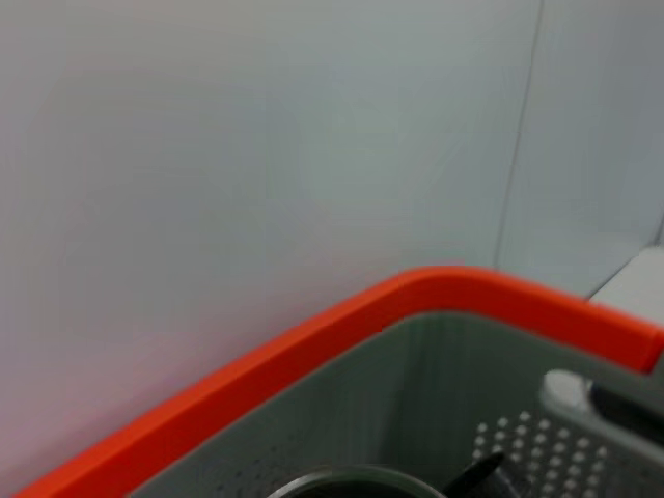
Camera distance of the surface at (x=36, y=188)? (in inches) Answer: Estimated at 7.9 in.
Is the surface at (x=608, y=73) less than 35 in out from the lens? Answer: yes
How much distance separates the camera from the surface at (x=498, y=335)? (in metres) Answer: That's 0.323 m.
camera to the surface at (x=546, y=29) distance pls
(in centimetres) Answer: Looks like 39.4 cm.
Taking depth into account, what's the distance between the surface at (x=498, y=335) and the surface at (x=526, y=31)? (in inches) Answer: About 7.3 in, straight-line.
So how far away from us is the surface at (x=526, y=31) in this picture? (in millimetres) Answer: Somewhere near 378 mm.
